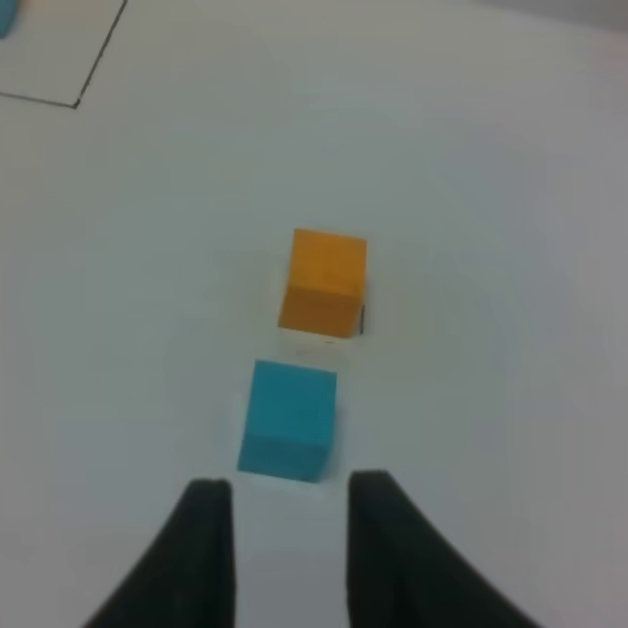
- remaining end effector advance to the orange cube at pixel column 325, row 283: 28.3 centimetres
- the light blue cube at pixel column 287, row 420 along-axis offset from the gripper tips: 21.4 centimetres
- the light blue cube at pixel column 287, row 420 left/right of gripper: Right
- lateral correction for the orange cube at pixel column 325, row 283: Right
